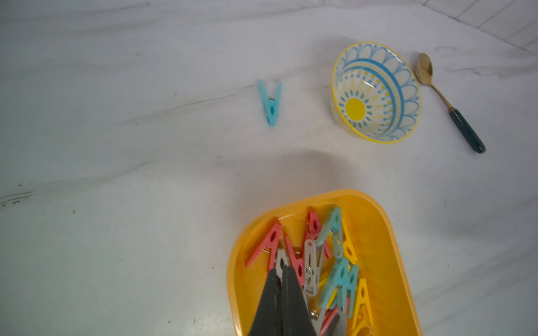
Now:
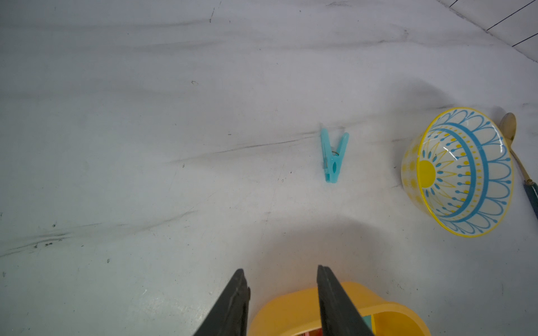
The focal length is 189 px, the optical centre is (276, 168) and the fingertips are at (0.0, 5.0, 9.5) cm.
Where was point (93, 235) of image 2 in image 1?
[57, 190]
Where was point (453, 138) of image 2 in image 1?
[372, 74]
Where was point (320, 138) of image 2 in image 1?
[258, 90]
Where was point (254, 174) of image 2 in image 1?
[202, 125]
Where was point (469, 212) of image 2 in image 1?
[391, 130]
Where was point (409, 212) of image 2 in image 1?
[349, 144]
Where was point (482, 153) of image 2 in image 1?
[395, 81]
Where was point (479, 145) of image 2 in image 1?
[391, 74]
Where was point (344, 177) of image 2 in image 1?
[285, 120]
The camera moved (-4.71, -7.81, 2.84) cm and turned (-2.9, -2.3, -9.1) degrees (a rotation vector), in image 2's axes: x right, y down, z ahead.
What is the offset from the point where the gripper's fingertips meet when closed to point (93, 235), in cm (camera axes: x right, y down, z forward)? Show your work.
Same point in image 1: (57, 190)
Lens distortion: small
With the camera's turn undone = (57, 190) rotated by (2.9, 2.3, 9.1) degrees = (74, 147)
Parallax in y = 147 − 235 = -88 px
Pixels from centre = 147 − 168 = -21 px
Depth = (focal length × move down − pixels from centre × move ahead) ÷ parallax = (189 × (-7.81) − (-21) × 2.84) ÷ (-88) = (-1476.09 − (-59.64)) ÷ (-88) = -1416.45 ÷ (-88) = 16.1 cm
Right of the camera ≈ -15.6 cm
Down from the camera ≈ 5.3 cm
From the fingertips = (right, down, depth) − fingertips = (-15.6, 5.3, 16.1) − (0.0, 5.0, 9.5) = (-15.6, 0.3, 6.6) cm
Would the fingertips close on that exact spot? no
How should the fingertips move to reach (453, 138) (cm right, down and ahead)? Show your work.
Same point in image 1: (372, 74)
Lens distortion: small, but non-square pixels can throw off triangulation
Depth by eye ≈ 22.0 cm
Right of the camera ≈ 20.7 cm
Down from the camera ≈ -3.3 cm
From the fingertips = (right, down, depth) − fingertips = (20.7, -3.3, 22.0) − (0.0, 5.0, 9.5) = (20.7, -8.3, 12.5) cm
Would the fingertips close on that exact spot? no
